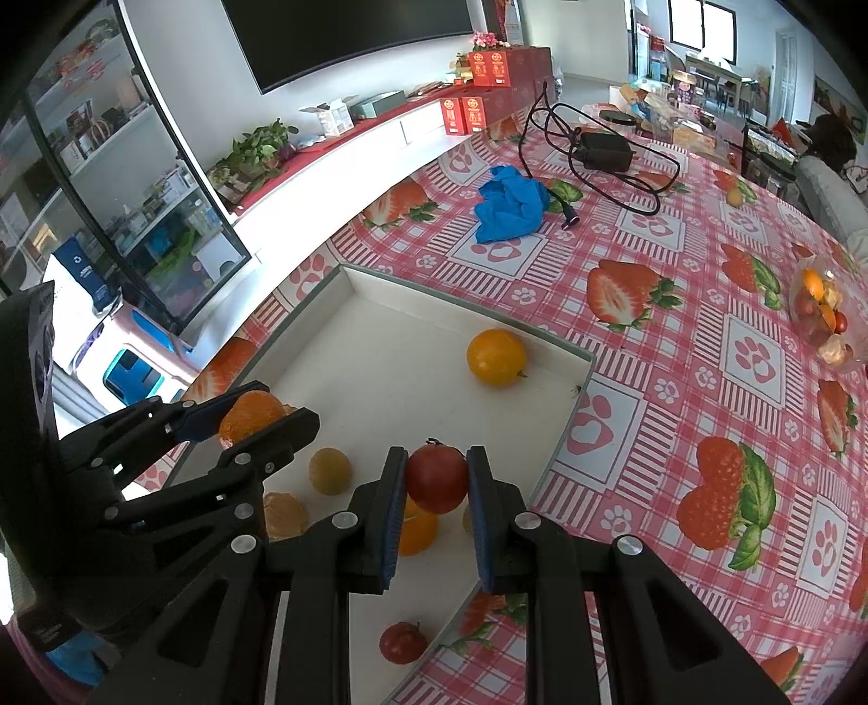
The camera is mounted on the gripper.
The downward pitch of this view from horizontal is 54°.
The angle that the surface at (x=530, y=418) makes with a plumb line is 88°.
